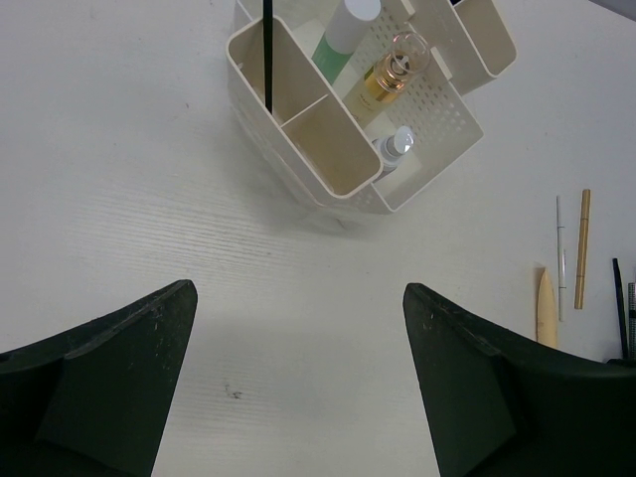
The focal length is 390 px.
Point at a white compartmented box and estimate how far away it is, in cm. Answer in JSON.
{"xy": [325, 159], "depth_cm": 31.8}
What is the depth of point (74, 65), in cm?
33.7
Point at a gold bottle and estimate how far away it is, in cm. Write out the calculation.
Location: (388, 79)
Endpoints: (374, 65), (402, 92)
Apparent span = sqrt((402 - 374)^2 + (92 - 65)^2) = 39 px
True span: about 3.2 cm
Distance from the camera = focal length * true span / apparent span = 390 * 3.2 / 39 = 32.0 cm
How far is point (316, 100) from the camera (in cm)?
25.2
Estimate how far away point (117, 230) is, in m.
0.33
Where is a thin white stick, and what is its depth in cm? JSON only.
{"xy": [559, 226], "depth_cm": 47.0}
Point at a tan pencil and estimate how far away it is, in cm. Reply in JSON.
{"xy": [583, 231], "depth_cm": 47.7}
